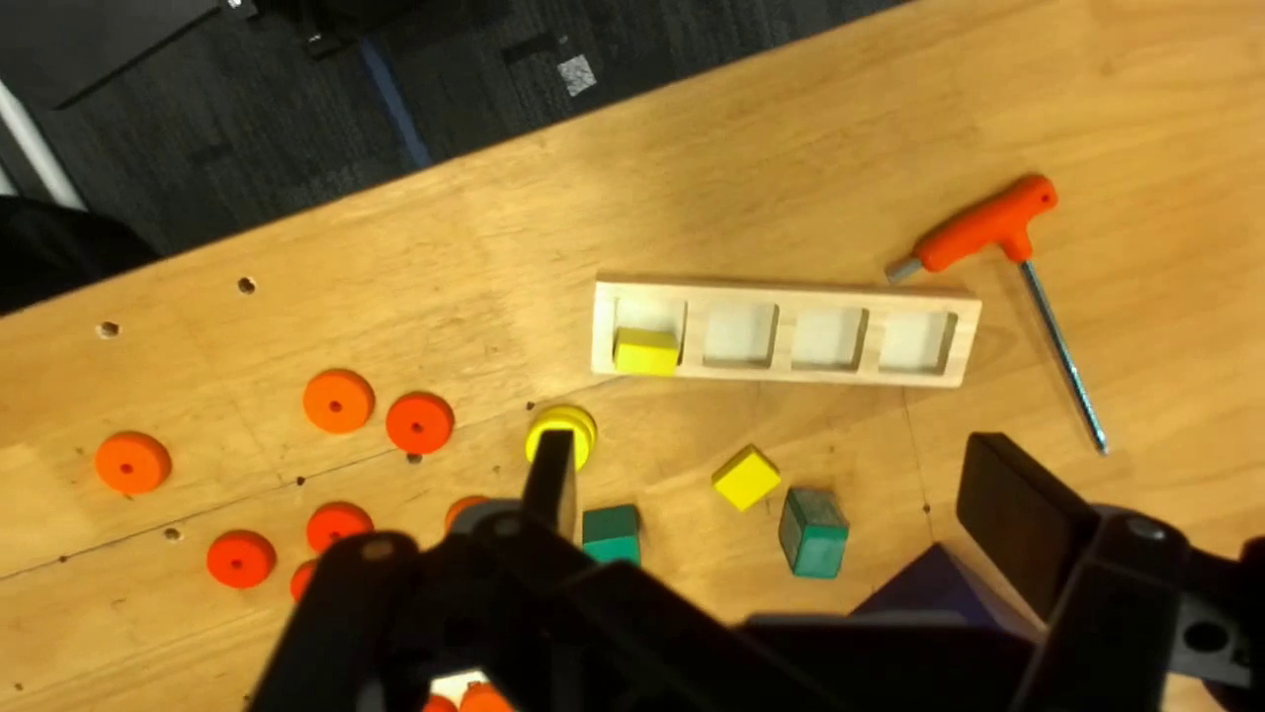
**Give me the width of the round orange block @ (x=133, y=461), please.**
Around 37 millimeters, I'd say.

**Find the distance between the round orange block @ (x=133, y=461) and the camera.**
I'd estimate 414 millimeters.

